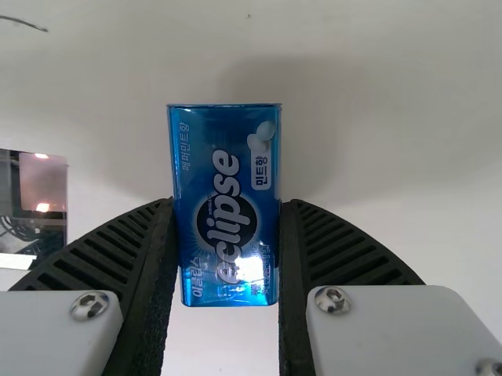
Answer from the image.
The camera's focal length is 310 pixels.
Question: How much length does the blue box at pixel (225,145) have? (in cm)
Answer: 7.1 centimetres.

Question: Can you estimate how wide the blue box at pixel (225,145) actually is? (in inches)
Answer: 1.4 inches.

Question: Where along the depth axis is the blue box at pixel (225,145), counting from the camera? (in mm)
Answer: 100 millimetres.

